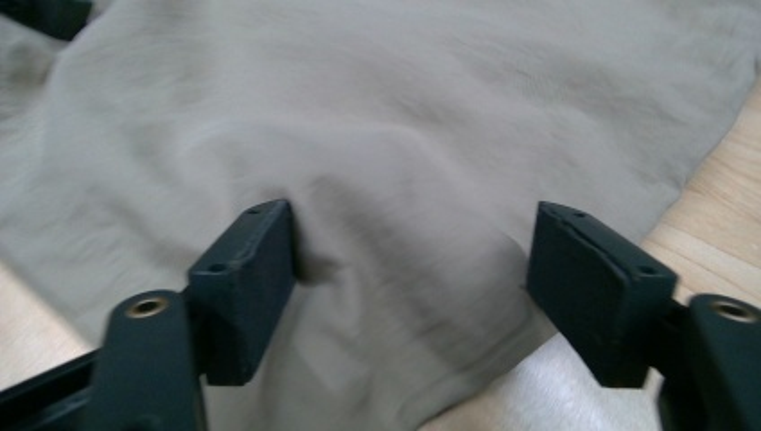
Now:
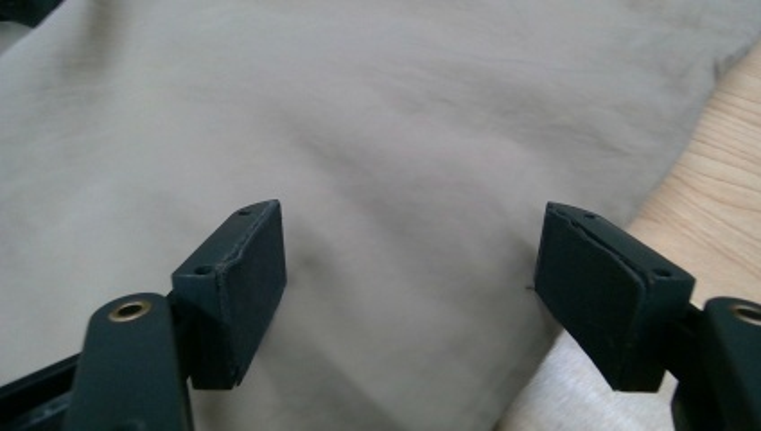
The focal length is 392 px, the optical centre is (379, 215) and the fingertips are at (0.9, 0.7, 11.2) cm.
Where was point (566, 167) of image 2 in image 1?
[629, 135]
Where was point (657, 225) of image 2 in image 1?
[701, 196]
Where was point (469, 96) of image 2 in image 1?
[542, 69]
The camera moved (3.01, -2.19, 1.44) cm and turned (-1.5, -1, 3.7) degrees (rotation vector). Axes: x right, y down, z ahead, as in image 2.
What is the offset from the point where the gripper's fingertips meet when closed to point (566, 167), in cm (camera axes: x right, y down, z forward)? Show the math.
In image 1: (629, 135)
Lens distortion: small
With the camera's turn undone = (629, 135) rotated by (1.5, 1, -3.7) degrees = (634, 107)
Shift in x = 634 − 566 = 68 px
Pixels from centre = 634 − 379 = 255 px
Depth = (focal length × move right − pixels from centre × move ahead) / shift = (392 × 3.01 − 255 × 1.44) / 68 = (1179.92 − 367.2) / 68 = 812.72 / 68 = 12.0 cm
Right of the camera = (x − centre x) × depth / focal length = (566 − 379) × 12.0 / 392 = 5.7 cm
Down from the camera = (y − centre y) × depth / focal length = (167 − 215) × 12.0 / 392 = -1.5 cm
From the fingertips = (right, down, depth) − fingertips = (5.7, -1.5, 12.0) − (0.9, 0.7, 11.2) = (4.8, -2.2, 0.8) cm
Would the fingertips close on that exact spot? no
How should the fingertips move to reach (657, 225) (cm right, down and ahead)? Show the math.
In image 1: (701, 196)
Lens distortion: small
With the camera's turn undone = (701, 196) rotated by (1.5, 1, -3.7) degrees = (711, 164)
Shift in y = 164 − 225 = -61 px
Pixels from centre = 164 − 215 = -51 px
Depth = (focal length × move down − pixels from centre × move ahead) / shift = (392 × (-2.19) − (-51) × 1.44) / (-61) = (-858.48 − (-73.44)) / (-61) = -785.04 / (-61) = 12.9 cm
Right of the camera ≈ 9.3 cm
Down from the camera ≈ 0.3 cm
From the fingertips = (right, down, depth) − fingertips = (9.3, 0.3, 12.9) − (0.9, 0.7, 11.2) = (8.4, -0.4, 1.7) cm
Would the fingertips close on that exact spot? no
